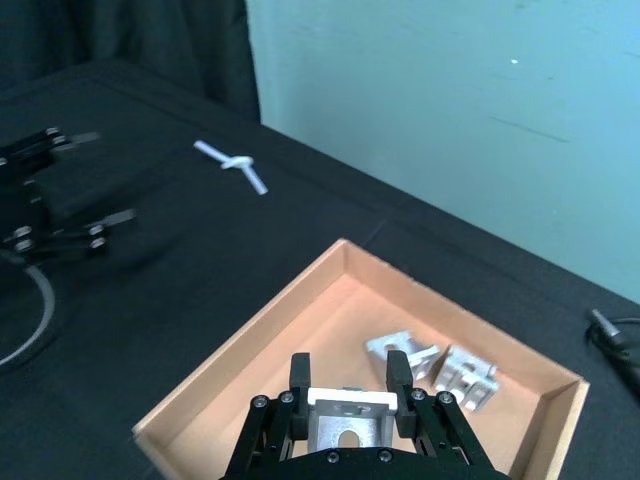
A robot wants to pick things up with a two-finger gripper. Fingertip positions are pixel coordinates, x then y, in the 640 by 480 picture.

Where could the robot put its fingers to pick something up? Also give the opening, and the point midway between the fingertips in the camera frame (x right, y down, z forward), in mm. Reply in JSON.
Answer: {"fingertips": [[228, 181], [257, 156]], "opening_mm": 54, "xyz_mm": [-87, -84, 454]}

